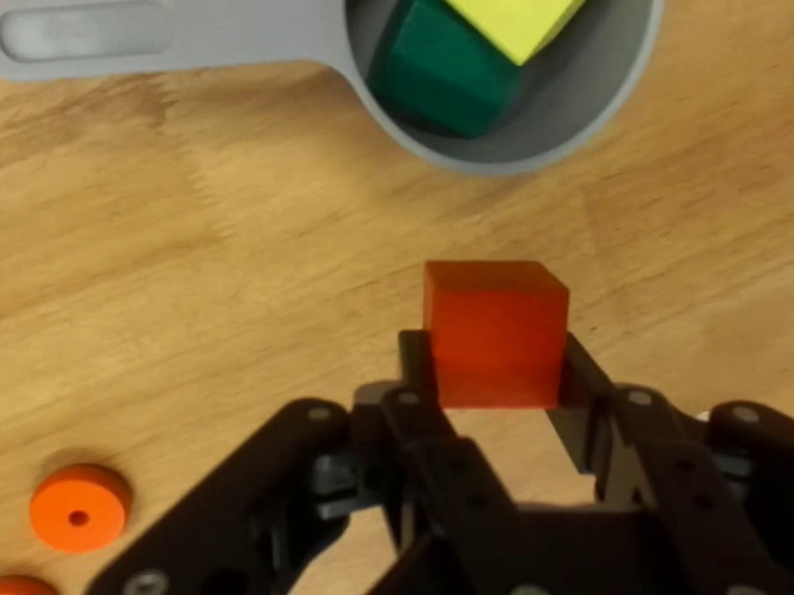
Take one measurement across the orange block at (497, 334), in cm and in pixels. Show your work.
Actual size ≈ 3.4 cm
Endpoints: (429, 333), (566, 336)
Size in the image = √((566 − 429)² + (336 − 333)²) = 137 px
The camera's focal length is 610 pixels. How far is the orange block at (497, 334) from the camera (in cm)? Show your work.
Distance = focal length × actual size / size in the image = 610 × 3.4 / 137 = 15.1 cm
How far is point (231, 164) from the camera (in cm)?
21.3
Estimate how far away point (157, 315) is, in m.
0.227
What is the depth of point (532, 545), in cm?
7.7
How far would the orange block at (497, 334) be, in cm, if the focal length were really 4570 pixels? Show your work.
Distance = focal length × actual size / size in the image = 4570 × 3.4 / 137 = 113.4 cm
